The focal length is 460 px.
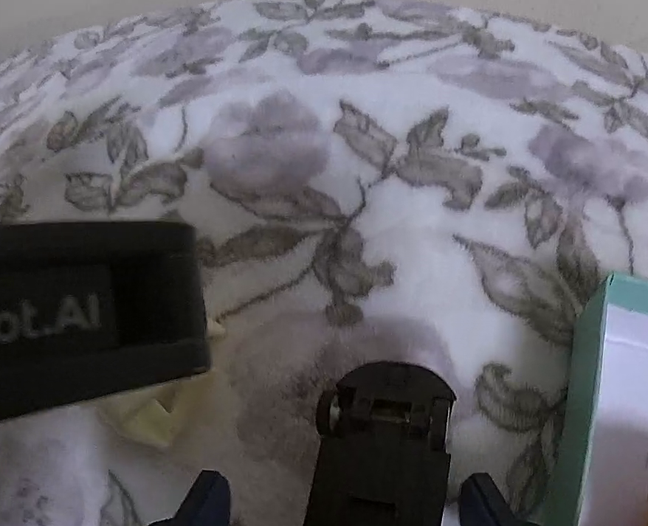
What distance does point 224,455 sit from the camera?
13.0 cm

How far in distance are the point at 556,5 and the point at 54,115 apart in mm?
362

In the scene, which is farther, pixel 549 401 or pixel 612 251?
pixel 612 251

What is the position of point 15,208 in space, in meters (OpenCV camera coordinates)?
(-0.182, -0.042, 0.225)

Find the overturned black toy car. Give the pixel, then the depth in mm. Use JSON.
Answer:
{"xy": [370, 515], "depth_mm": 94}

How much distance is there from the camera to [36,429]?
144 mm

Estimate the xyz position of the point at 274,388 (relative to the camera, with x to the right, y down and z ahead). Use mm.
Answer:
(-16, 40, 141)

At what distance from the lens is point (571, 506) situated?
0.085m

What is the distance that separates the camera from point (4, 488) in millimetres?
131

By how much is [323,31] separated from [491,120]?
5.39 inches

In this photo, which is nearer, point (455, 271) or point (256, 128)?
point (455, 271)

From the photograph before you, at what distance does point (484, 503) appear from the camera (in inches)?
3.47

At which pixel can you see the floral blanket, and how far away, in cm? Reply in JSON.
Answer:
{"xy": [407, 193], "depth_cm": 17.9}

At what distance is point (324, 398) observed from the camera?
11.5 centimetres

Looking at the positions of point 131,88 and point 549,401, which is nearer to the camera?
point 549,401

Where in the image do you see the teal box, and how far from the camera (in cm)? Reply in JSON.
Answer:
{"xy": [584, 400], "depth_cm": 10.2}

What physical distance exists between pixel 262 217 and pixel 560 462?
0.140m

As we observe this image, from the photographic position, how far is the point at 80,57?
0.341 metres

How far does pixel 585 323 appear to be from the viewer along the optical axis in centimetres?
12.3

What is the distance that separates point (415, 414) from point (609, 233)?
11.6cm
